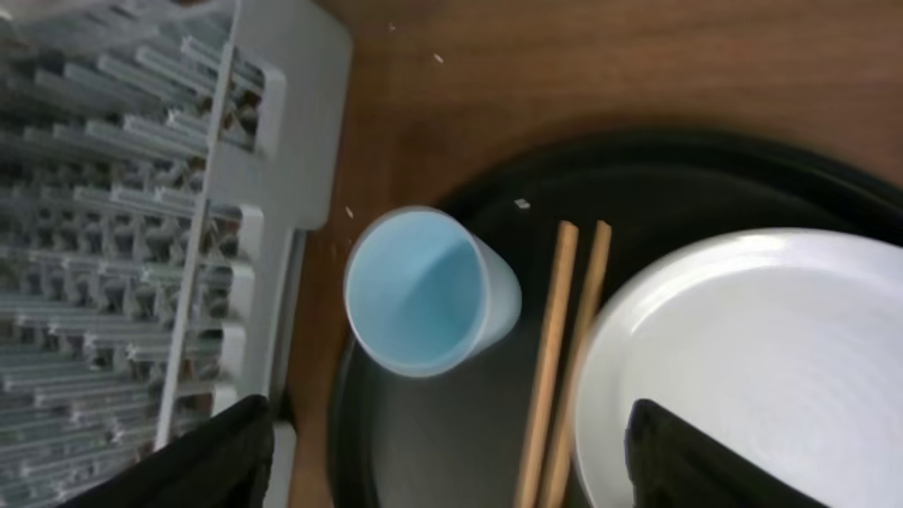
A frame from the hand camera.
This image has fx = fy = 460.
The displacement from the fingertips to the round black tray located at (682, 185) in the end-effector frame is 5.0 inches to the right, 0.1 inches up and 6.7 inches forward.
Seen from the wrist camera, the thin orange-brown chopstick located at (566, 247) is offset from the fingertips by 2.7 inches to the right.
The gripper's remaining advance to be level with the thin orange-brown chopstick located at (566, 247) is 6.8 inches.
